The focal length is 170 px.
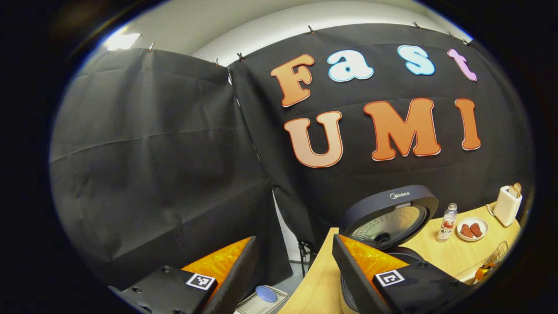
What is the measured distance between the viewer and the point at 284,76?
2.812 ft

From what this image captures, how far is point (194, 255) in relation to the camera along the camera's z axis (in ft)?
1.518

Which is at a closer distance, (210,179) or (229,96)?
(210,179)

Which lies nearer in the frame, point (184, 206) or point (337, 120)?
point (184, 206)

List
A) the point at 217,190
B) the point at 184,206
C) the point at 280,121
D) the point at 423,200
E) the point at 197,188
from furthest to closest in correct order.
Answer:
the point at 280,121 > the point at 217,190 > the point at 197,188 > the point at 184,206 > the point at 423,200

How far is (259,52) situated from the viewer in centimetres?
90.0

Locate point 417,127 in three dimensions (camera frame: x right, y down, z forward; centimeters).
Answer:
(63.0, -16.7, 53.4)

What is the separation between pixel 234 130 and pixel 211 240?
0.692m

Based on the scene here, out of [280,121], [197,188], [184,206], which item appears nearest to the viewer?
[184,206]

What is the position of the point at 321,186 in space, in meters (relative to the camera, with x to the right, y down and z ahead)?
(0.245, 0.194, 0.897)

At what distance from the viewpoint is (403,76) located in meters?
0.512

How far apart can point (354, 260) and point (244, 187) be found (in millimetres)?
838

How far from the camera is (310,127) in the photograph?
848 mm

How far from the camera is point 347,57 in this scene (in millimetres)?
641

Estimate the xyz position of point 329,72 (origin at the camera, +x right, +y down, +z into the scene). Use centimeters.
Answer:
(25.5, -50.9, 71.6)

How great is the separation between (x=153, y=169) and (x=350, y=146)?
0.859m

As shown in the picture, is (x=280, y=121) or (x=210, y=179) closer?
(x=210, y=179)

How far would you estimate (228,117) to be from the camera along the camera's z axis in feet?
3.053

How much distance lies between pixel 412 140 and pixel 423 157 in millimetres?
109

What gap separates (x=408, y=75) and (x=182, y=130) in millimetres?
1080

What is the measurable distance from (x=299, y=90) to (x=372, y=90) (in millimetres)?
389

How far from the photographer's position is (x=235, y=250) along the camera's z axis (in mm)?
113

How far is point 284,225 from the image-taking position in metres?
1.139
